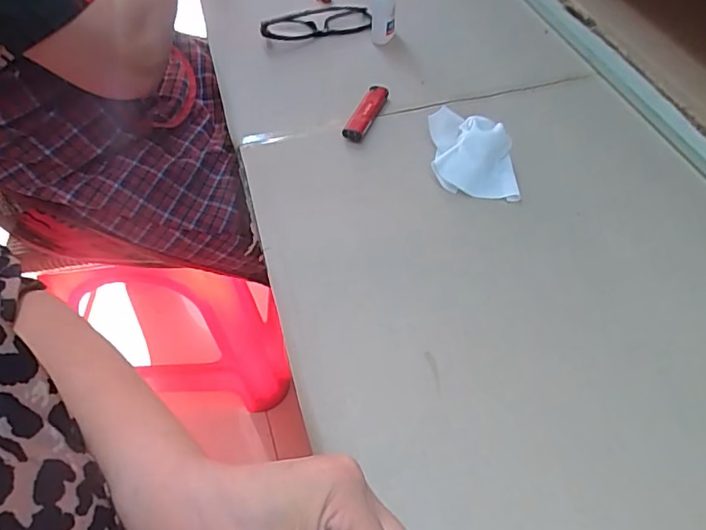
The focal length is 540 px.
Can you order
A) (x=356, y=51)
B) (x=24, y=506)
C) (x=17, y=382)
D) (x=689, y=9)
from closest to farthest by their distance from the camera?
1. (x=24, y=506)
2. (x=17, y=382)
3. (x=356, y=51)
4. (x=689, y=9)

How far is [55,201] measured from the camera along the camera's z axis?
59.5cm

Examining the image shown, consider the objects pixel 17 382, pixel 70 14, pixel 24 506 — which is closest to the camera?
pixel 24 506

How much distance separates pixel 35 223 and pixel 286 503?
583mm

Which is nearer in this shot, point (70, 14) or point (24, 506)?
point (24, 506)

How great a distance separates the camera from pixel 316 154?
0.467m

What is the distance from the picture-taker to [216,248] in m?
0.665

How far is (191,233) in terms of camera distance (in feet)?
2.121

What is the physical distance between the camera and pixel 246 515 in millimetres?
188

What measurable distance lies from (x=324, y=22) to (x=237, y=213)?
243 millimetres

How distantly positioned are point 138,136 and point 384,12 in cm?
31.8

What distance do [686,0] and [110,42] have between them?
0.649 meters

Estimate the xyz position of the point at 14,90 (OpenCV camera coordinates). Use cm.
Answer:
(-35.6, -18.3, 55.2)

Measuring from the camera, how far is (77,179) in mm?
611

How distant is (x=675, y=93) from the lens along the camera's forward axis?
493 millimetres

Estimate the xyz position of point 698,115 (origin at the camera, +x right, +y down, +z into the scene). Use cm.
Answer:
(29.9, -13.0, 47.3)

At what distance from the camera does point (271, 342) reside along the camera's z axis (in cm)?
104.9

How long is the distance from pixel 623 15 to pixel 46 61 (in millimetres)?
621

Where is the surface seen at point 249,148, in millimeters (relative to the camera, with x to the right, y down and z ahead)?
(-94, -105, 479)

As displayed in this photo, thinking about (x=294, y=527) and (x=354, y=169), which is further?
(x=354, y=169)

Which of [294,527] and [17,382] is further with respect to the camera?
[17,382]

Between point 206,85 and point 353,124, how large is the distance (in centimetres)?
37.5

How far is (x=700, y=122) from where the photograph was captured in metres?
0.466
